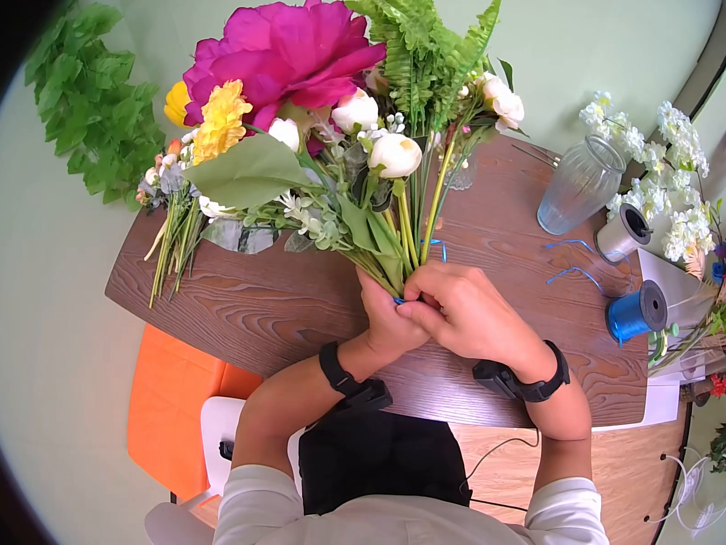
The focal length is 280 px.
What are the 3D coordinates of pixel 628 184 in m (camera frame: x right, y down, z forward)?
(0.580, -0.203, 0.383)

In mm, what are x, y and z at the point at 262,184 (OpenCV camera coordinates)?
(-54, -46, 137)

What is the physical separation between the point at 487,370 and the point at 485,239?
0.24 m

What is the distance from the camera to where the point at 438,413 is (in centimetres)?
32.9

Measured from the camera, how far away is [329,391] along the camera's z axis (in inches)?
11.82

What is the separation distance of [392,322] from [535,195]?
41.5cm

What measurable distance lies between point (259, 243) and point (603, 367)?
0.53 m

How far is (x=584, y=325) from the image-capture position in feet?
1.14

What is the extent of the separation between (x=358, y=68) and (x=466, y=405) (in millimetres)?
389

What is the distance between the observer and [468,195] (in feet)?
1.53

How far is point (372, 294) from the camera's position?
0.882 ft

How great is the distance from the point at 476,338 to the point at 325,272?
0.870 ft

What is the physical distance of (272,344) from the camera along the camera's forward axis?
0.38 m

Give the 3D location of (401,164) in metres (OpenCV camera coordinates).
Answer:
(0.019, -0.056, 0.135)

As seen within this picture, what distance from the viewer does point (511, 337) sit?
0.665 ft

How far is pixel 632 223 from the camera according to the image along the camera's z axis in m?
0.32

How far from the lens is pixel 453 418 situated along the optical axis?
0.33 meters

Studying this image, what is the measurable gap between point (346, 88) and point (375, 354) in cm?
25.7

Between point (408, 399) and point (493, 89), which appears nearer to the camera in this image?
point (493, 89)
